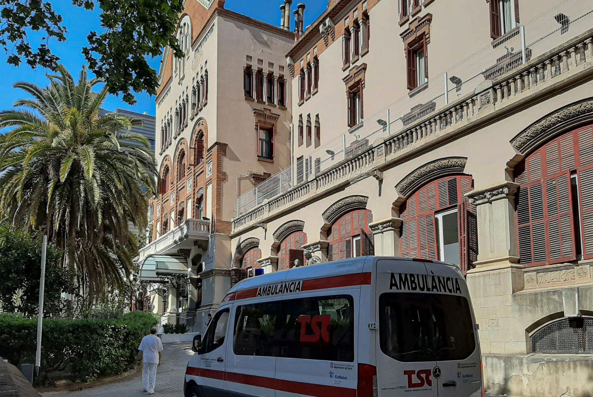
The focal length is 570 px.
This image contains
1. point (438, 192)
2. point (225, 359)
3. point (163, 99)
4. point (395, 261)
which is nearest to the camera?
point (395, 261)

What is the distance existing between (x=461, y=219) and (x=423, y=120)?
3.71m

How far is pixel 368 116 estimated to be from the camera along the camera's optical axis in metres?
25.0

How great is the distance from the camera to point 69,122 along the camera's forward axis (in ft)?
73.4

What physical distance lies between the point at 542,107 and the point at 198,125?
27307 millimetres

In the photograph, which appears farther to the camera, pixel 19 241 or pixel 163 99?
pixel 163 99

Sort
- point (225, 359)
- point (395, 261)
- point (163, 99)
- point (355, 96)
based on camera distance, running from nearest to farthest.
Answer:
point (395, 261) < point (225, 359) < point (355, 96) < point (163, 99)

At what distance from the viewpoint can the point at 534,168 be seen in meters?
14.1

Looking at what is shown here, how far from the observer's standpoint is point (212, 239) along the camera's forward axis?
3339 centimetres

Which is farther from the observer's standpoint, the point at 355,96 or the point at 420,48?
the point at 355,96

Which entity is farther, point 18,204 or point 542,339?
point 18,204

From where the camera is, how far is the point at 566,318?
1236cm

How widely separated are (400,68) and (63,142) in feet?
45.3

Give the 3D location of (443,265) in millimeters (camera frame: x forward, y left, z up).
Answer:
(7914, -2055, -938)

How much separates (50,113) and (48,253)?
7.36 m

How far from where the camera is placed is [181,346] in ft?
89.4

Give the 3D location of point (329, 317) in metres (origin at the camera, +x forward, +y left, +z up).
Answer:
(7.69, -0.45, -1.61)

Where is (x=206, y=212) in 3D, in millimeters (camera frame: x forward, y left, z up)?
(35295, 5636, -887)

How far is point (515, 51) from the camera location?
1707cm

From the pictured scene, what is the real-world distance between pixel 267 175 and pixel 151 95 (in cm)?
2413

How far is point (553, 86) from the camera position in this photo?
13.1 meters

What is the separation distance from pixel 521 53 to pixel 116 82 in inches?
414

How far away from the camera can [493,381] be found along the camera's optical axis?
13.2 metres
